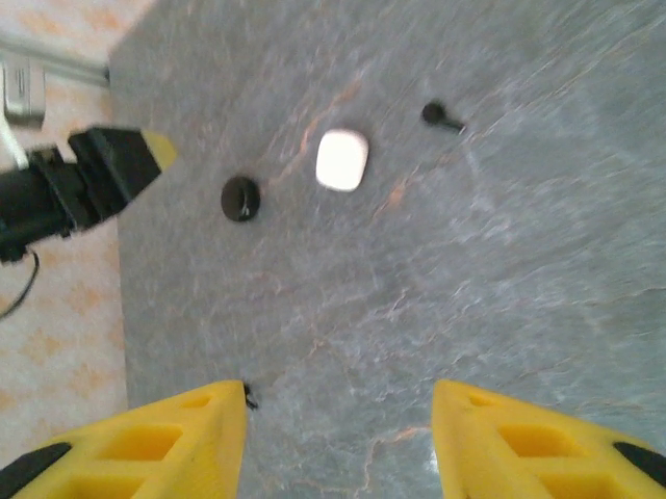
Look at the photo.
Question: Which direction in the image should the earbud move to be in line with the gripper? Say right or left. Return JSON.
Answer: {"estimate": "left"}

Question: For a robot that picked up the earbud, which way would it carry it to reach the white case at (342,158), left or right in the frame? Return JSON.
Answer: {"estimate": "left"}

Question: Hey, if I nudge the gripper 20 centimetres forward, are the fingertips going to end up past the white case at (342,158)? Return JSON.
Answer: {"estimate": false}

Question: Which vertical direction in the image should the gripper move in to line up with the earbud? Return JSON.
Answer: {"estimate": "up"}

